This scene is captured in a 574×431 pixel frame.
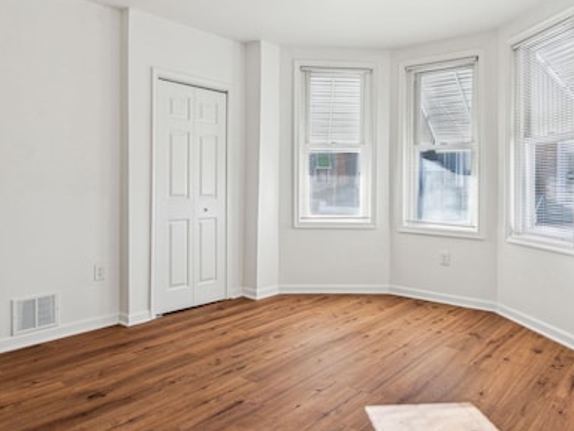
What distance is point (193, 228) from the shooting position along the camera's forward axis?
4605 mm

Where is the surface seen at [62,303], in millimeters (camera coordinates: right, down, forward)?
(-1678, 644, 3856)

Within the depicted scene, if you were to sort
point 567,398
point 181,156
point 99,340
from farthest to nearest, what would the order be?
point 181,156 > point 99,340 > point 567,398

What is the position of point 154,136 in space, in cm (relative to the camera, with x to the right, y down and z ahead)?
(-112, -68, 421)

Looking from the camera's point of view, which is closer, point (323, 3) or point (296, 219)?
point (323, 3)

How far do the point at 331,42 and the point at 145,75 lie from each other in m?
1.83

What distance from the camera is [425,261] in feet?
15.7

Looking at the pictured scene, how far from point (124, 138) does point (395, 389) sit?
2815mm

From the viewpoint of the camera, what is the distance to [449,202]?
4681 mm

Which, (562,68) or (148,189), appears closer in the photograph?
(562,68)

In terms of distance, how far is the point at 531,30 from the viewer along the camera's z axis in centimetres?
366

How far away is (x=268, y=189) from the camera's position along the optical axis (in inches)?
195

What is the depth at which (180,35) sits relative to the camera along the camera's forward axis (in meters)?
4.34

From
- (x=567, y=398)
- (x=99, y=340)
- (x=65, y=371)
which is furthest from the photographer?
(x=99, y=340)

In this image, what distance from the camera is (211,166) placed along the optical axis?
4.72 m

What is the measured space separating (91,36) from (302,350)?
2882 mm

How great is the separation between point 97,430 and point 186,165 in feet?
8.31

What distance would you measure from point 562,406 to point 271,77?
3.73 meters

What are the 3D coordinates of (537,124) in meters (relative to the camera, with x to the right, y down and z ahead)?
(2.05, -0.74, 3.79)

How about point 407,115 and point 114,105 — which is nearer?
point 114,105

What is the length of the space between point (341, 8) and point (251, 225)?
7.36 ft

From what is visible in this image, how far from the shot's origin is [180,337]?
3.80 metres

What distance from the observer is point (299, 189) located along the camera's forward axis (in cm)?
509
